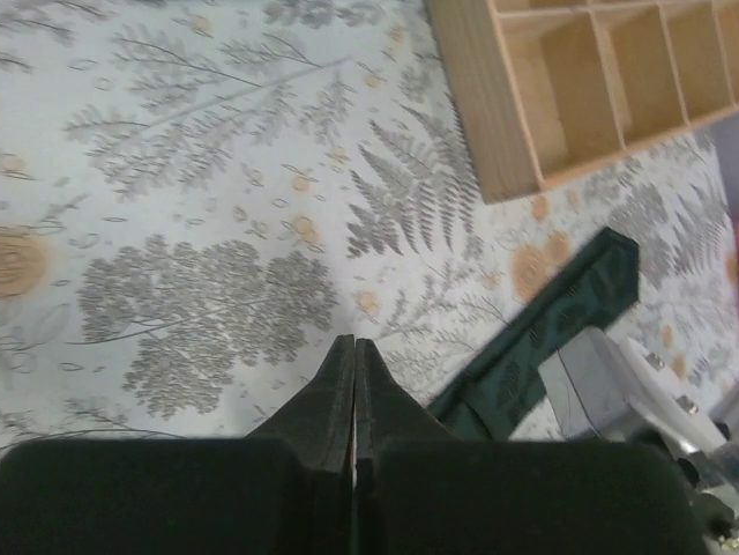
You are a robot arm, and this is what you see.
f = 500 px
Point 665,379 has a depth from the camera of 141 millimeters.
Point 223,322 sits 255 millimeters from the camera.
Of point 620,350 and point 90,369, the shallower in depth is point 620,350.
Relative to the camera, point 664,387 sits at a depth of 137 millimeters.
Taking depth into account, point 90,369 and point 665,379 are 225 millimeters apart.
